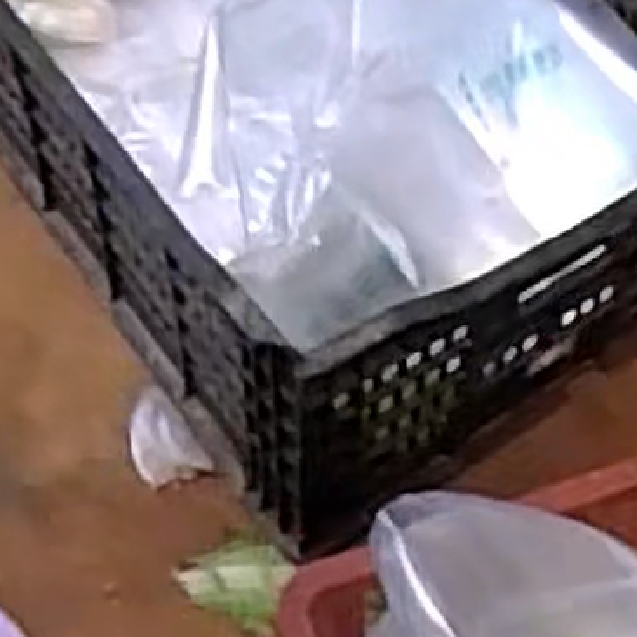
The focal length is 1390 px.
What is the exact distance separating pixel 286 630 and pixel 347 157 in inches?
12.66

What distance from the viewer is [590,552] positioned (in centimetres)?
59.1

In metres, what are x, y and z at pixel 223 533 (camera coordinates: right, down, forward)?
(-0.060, 0.136, 0.908)

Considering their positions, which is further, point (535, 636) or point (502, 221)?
point (502, 221)

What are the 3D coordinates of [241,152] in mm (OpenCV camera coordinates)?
(-48, -104, 864)

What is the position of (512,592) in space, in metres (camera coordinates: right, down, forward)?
(0.077, 0.108, 0.559)

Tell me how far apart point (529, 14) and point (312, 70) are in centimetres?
16.6

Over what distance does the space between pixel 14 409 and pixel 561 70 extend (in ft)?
1.468

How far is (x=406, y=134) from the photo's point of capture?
0.918 meters

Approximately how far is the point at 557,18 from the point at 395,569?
1.709 feet

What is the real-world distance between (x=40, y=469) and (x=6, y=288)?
0.480ft

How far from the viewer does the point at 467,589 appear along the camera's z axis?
562 millimetres

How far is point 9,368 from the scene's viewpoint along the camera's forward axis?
100.2 centimetres

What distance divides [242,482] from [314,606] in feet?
0.893

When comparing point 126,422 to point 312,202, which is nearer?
point 312,202

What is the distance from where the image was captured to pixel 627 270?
891mm

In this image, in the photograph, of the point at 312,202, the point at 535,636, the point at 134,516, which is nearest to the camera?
the point at 535,636

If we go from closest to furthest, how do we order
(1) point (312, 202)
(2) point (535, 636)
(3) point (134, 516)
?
(2) point (535, 636) → (1) point (312, 202) → (3) point (134, 516)

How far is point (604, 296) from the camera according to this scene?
35.28 inches

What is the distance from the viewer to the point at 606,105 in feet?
3.097

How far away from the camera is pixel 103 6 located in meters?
1.049

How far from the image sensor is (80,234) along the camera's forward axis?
102.0 cm

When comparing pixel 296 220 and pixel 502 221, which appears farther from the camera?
pixel 502 221
